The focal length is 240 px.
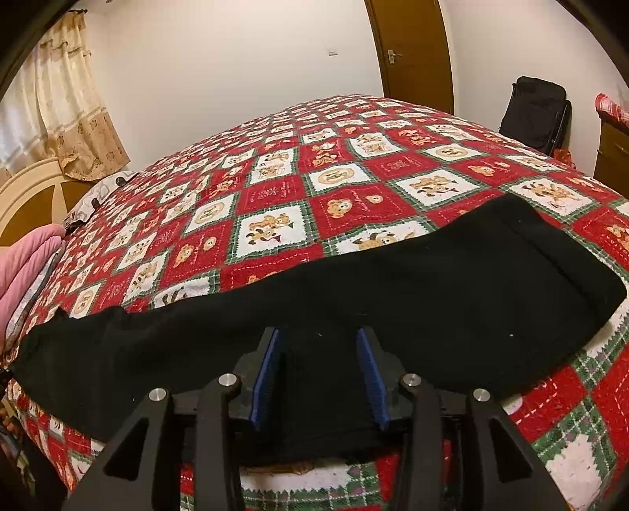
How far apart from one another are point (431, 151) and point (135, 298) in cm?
47.9

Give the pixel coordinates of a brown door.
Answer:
(413,51)

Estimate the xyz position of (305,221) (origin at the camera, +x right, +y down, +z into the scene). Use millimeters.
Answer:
(-11, -50, 239)

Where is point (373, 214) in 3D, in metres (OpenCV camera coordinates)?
(0.052, -0.053, 0.217)

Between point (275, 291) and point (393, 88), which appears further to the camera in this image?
point (393, 88)

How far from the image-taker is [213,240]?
26.2 centimetres

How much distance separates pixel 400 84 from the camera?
176.0 centimetres

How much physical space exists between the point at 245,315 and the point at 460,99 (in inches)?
119.81

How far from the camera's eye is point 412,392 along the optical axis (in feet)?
0.220

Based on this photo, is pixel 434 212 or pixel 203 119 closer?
pixel 434 212

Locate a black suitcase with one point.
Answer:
[535,110]

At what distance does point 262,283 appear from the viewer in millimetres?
173

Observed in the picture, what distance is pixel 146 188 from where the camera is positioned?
66.0cm

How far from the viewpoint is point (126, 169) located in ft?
4.800

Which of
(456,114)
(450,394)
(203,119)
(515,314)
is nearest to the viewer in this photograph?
(450,394)

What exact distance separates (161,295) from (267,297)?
0.139m

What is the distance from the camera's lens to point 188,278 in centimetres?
22.2

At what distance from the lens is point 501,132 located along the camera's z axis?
4.397ft

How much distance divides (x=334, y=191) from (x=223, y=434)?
26.8 cm
